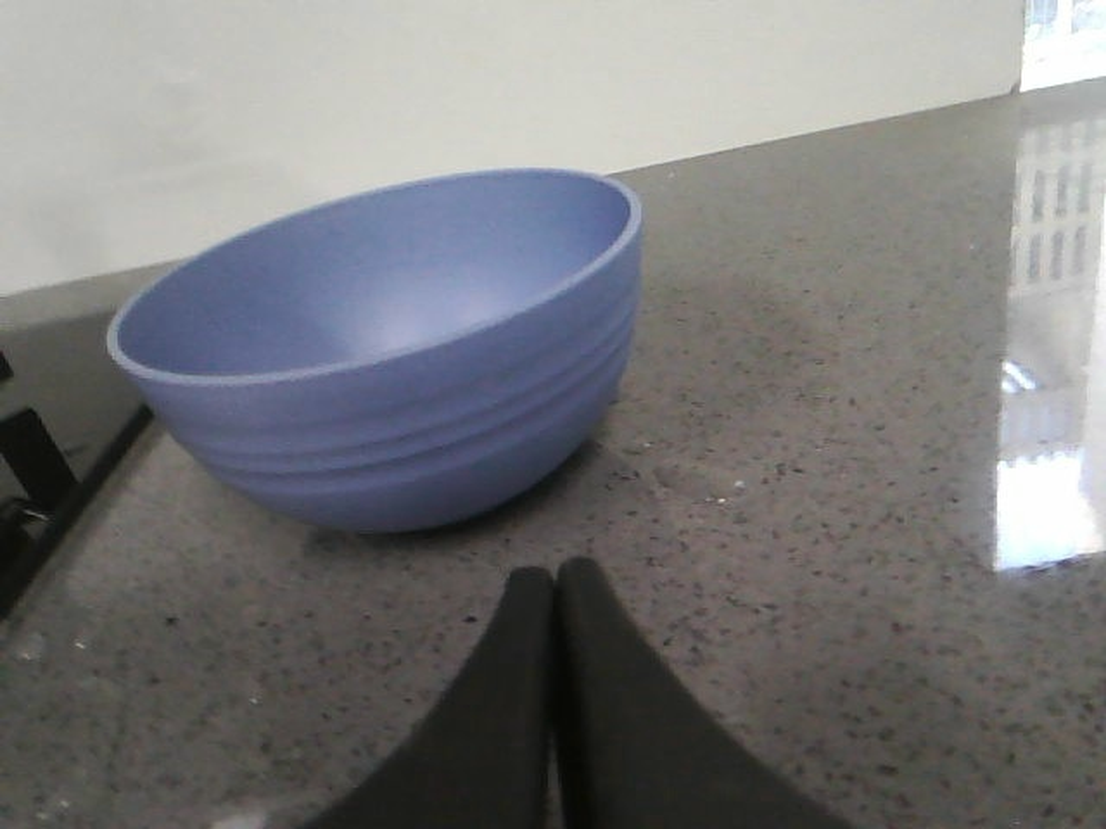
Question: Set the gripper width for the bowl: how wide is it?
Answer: 122 millimeters

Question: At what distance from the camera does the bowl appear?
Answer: 182 millimeters

